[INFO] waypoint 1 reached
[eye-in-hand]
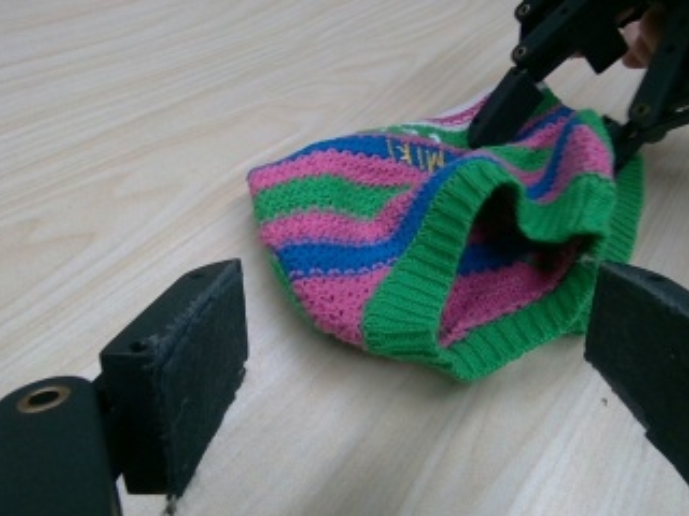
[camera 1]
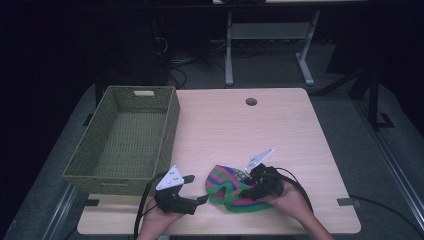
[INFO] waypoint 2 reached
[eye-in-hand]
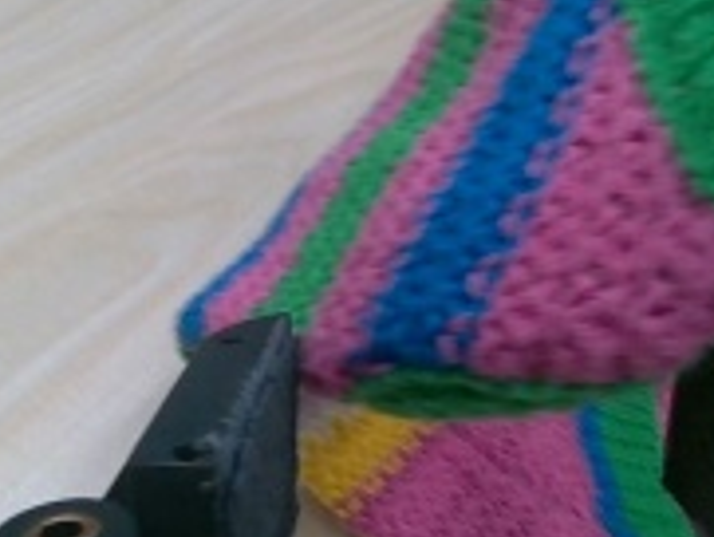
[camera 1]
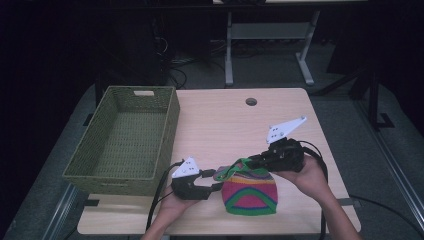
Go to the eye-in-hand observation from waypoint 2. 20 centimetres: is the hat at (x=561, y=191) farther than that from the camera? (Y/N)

N

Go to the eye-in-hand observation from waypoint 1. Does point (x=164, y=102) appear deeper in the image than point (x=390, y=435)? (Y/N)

Y

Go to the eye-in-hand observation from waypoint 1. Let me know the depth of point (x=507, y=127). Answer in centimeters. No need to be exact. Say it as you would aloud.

Twenty-two centimetres

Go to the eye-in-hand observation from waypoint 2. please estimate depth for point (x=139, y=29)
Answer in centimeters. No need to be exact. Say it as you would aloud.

Thirty centimetres

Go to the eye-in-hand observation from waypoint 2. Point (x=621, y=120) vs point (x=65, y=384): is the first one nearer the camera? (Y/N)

Y

